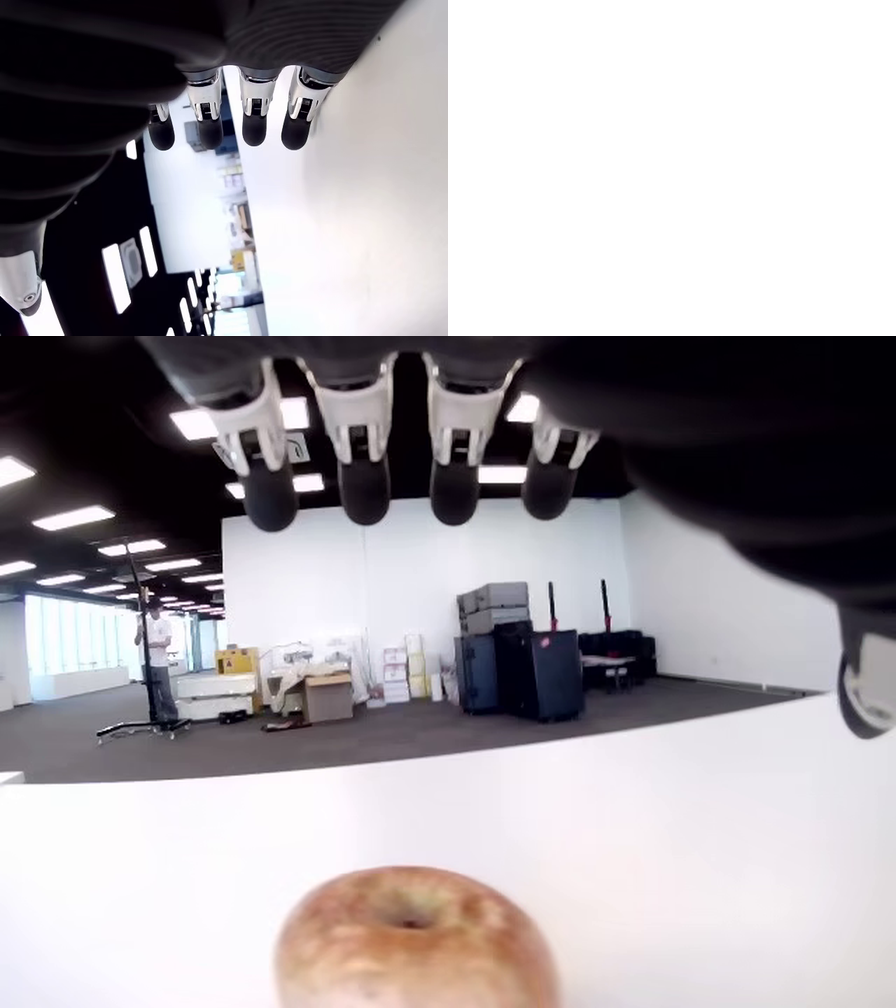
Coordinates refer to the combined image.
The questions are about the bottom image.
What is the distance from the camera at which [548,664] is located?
15.315 ft

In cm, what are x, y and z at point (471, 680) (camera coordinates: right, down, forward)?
(24.1, 6.3, 544.1)

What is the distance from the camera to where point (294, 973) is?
126 mm

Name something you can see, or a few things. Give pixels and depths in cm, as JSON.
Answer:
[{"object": "apple", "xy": [417, 943], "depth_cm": 12.9}]

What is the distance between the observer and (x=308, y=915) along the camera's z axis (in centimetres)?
14.3

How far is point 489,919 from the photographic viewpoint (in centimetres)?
14.1

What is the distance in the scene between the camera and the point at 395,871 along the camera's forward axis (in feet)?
0.530

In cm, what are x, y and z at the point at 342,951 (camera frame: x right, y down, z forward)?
(-2.5, 6.6, 12.7)

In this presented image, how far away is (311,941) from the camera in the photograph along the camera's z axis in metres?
0.132

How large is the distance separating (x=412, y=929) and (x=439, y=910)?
0.012 m

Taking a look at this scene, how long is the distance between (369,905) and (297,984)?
0.031m

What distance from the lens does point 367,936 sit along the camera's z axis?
5.12 inches

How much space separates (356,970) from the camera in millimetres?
121
